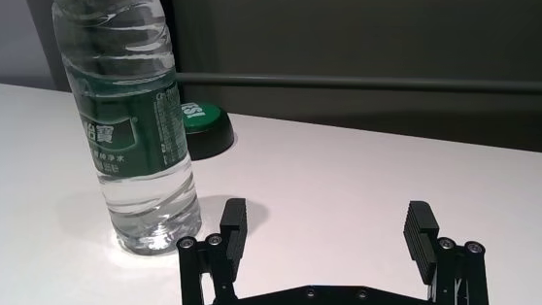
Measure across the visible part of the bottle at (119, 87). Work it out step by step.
Physical size ≈ 5.3 cm
Endpoints: (76, 99), (174, 73)
Size in pixels = sqrt((174 - 76)^2 + (99 - 73)^2) = 101 px
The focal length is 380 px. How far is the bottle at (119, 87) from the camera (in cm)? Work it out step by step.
Depth = focal length * physical size / size in pixels = 380 * 5.3 / 101 = 19.9 cm
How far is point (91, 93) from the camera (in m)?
0.201
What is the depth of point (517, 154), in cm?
39.9
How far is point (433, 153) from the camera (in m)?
0.401
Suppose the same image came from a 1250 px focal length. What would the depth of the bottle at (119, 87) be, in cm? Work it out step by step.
Depth = focal length * physical size / size in pixels = 1250 * 5.3 / 101 = 65.6 cm
